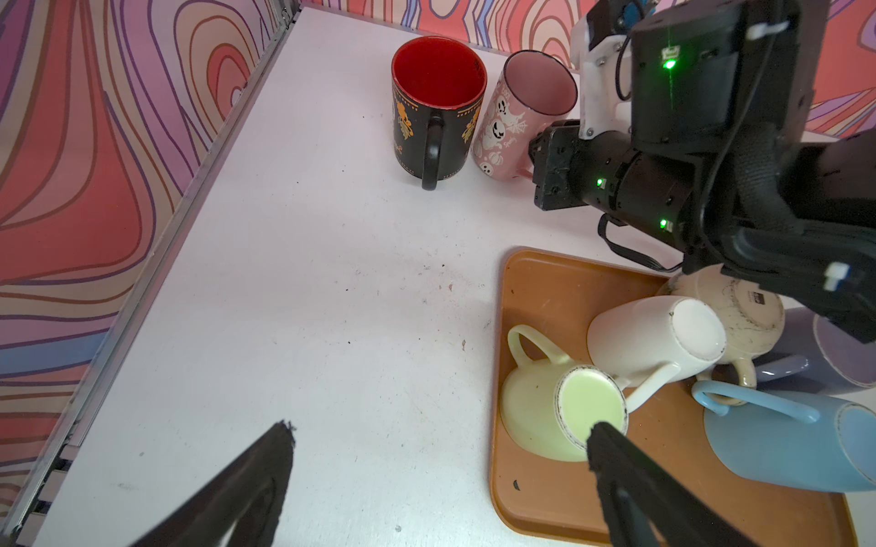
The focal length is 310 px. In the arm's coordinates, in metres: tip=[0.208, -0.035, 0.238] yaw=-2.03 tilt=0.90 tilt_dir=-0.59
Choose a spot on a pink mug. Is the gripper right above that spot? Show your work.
Pink mug: pixel (517, 123)
Where the gripper would land: (402, 424)
Offset right in the image ≈ 0.106 m
Offset up in the image ≈ 0.280 m
Image right, in the arm's axes = (cos(yaw), sin(yaw)) = (cos(-2.03), sin(-2.03)) = (-0.443, -0.896)
Image up, in the arm's axes = (-sin(yaw), cos(yaw)) = (0.896, -0.443)
Move = offset right × image right + offset up × image up = 0.106 × (-0.443, -0.896) + 0.280 × (0.896, -0.443) = (0.204, -0.219) m
Goal = tip + move = (0.208, -0.035) + (0.204, -0.219) = (0.412, -0.254) m
Length of the move = √(0.204² + (-0.219)²) = 0.299 m
Lined up (within 0.02 m)? 0.299 ≥ 0.02, so no
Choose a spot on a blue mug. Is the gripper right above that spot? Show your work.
Blue mug: pixel (781, 440)
Where the gripper would land: (402, 424)
Offset right in the image ≈ 0.333 m
Offset up in the image ≈ -0.013 m
Image right, in the arm's axes = (cos(yaw), sin(yaw)) = (cos(-2.03), sin(-2.03)) = (-0.443, -0.896)
Image up, in the arm's axes = (-sin(yaw), cos(yaw)) = (0.896, -0.443)
Move = offset right × image right + offset up × image up = 0.333 × (-0.443, -0.896) + (-0.013) × (0.896, -0.443) = (-0.159, -0.293) m
Goal = tip + move = (0.208, -0.035) + (-0.159, -0.293) = (0.049, -0.328) m
Length of the move = √((-0.159)² + (-0.293)²) = 0.333 m
Lined up (within 0.02 m)? 0.333 ≥ 0.02, so no
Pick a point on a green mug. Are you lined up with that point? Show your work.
Green mug: pixel (559, 416)
Where the gripper would land: (402, 424)
Offset right in the image ≈ 0.108 m
Offset up in the image ≈ 0.007 m
Image right, in the arm's axes = (cos(yaw), sin(yaw)) = (cos(-2.03), sin(-2.03)) = (-0.443, -0.896)
Image up, in the arm's axes = (-sin(yaw), cos(yaw)) = (0.896, -0.443)
Move = offset right × image right + offset up × image up = 0.108 × (-0.443, -0.896) + 0.007 × (0.896, -0.443) = (-0.042, -0.100) m
Goal = tip + move = (0.208, -0.035) + (-0.042, -0.100) = (0.166, -0.135) m
Length of the move = √((-0.042)² + (-0.100)²) = 0.108 m
Lined up (within 0.02 m)? 0.108 ≥ 0.02, so no
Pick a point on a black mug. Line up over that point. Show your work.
Black mug: pixel (427, 123)
Where the gripper would land: (402, 424)
Offset right in the image ≈ 0.008 m
Offset up in the image ≈ 0.268 m
Image right, in the arm's axes = (cos(yaw), sin(yaw)) = (cos(-2.03), sin(-2.03)) = (-0.443, -0.896)
Image up, in the arm's axes = (-sin(yaw), cos(yaw)) = (0.896, -0.443)
Move = offset right × image right + offset up × image up = 0.008 × (-0.443, -0.896) + 0.268 × (0.896, -0.443) = (0.237, -0.126) m
Goal = tip + move = (0.208, -0.035) + (0.237, -0.126) = (0.445, -0.161) m
Length of the move = √(0.237² + (-0.126)²) = 0.268 m
Already lined up (within 0.02 m)? 0.268 ≥ 0.02, so no
